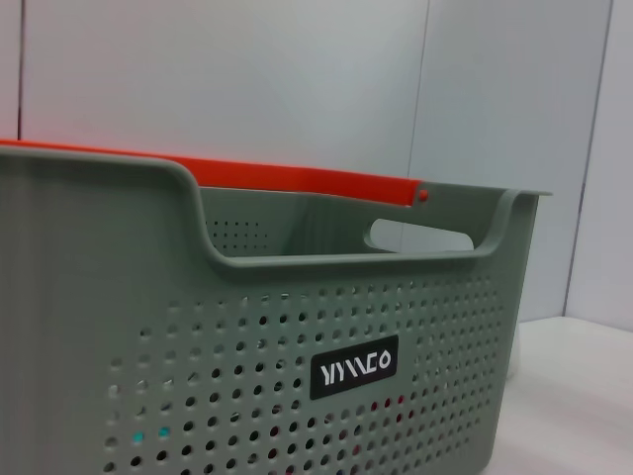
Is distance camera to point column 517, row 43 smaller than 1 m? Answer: Yes.
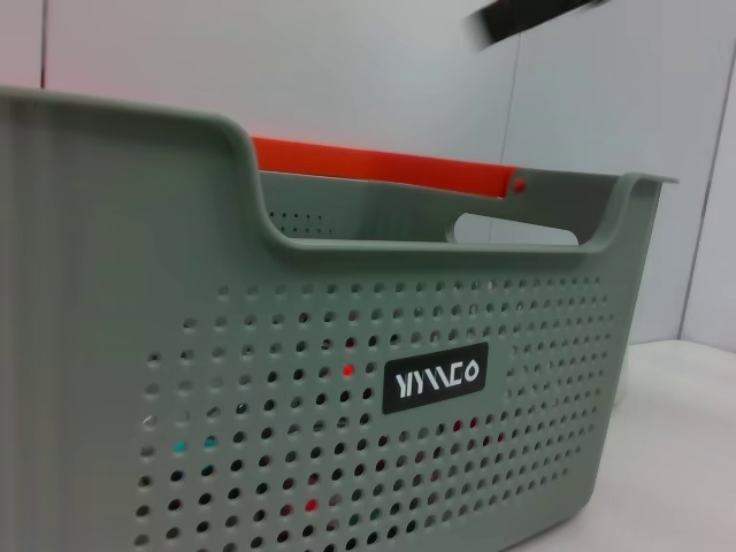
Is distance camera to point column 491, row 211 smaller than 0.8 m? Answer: Yes.
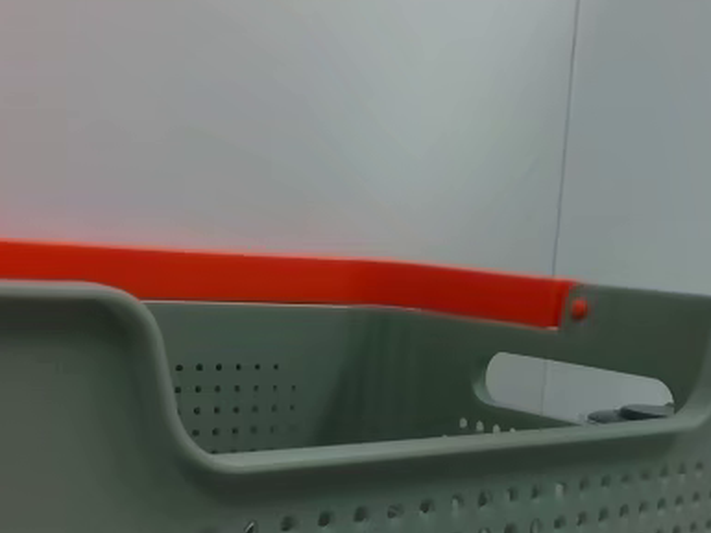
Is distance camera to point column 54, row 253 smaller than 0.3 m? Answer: No.
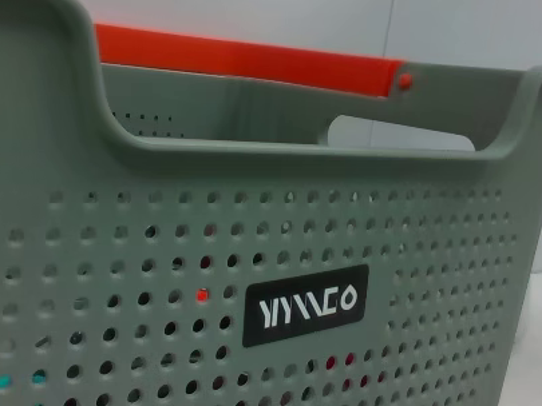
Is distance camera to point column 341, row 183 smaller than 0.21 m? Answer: No.
